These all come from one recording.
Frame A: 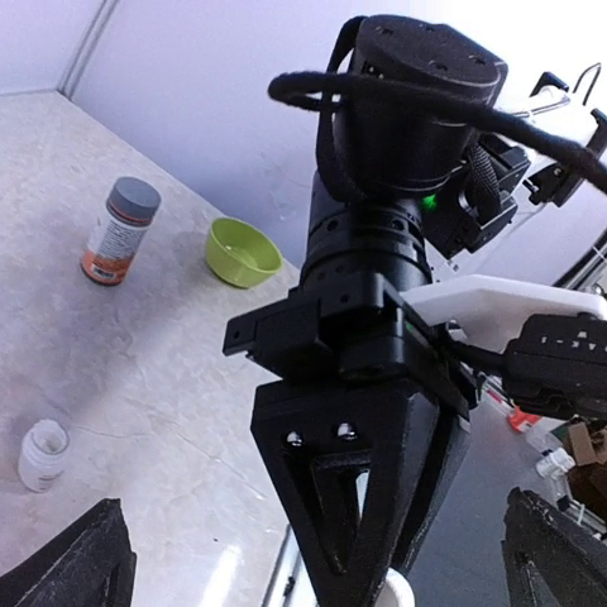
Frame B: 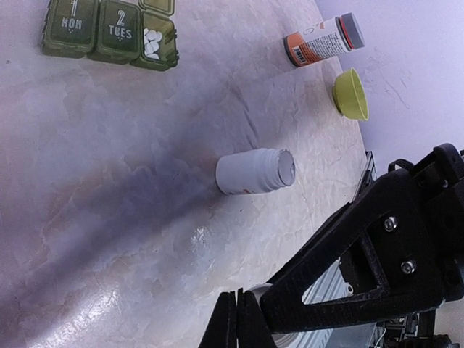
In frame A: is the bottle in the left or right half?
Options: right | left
left
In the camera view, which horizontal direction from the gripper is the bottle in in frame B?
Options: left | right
right
